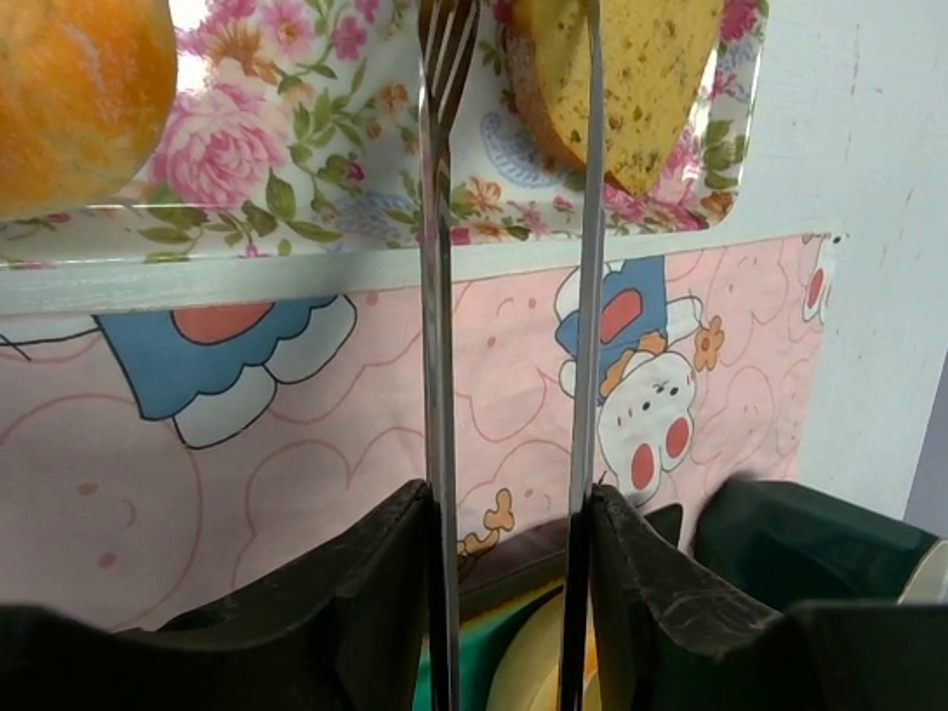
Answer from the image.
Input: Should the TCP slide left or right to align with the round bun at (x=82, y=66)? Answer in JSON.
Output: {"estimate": "left"}
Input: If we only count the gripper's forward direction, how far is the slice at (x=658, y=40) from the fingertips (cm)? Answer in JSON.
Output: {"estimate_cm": 14.5}
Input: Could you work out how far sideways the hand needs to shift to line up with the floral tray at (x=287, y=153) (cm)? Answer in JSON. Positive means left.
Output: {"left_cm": 5.8}
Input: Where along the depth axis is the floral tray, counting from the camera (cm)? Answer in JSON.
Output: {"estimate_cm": 17.3}
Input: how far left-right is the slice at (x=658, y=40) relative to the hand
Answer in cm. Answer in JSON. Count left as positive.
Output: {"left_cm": -4.3}
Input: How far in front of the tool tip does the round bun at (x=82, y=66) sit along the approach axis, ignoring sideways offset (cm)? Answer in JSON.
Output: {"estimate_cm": 3.4}
